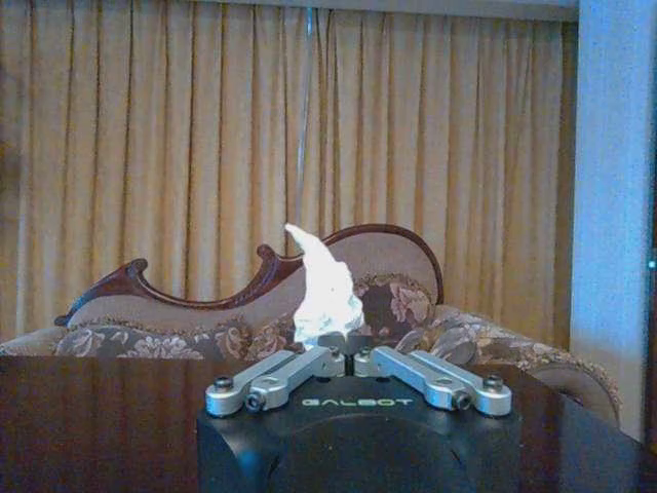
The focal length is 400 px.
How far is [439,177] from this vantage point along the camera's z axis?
2.40m

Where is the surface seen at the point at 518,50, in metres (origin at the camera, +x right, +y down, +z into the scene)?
(1.188, -1.214, 2.432)

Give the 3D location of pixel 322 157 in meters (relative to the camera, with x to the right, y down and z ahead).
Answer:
(-0.008, -0.534, 2.339)

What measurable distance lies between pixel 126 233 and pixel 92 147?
0.52 meters

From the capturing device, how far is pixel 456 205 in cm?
241.7

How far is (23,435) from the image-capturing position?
39.0cm

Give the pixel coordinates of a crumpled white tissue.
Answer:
(325, 288)

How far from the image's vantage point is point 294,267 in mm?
1832

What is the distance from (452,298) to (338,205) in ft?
2.91

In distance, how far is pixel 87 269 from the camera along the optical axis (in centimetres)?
229.2

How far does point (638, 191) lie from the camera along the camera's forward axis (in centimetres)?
162.0

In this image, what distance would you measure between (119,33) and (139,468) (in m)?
2.60

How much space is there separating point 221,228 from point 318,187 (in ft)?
2.01

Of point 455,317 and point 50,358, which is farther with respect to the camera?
point 455,317

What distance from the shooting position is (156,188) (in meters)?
2.28

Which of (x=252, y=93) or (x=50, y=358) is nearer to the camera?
(x=50, y=358)

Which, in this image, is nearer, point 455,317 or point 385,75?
point 455,317

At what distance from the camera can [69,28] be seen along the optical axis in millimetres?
2252
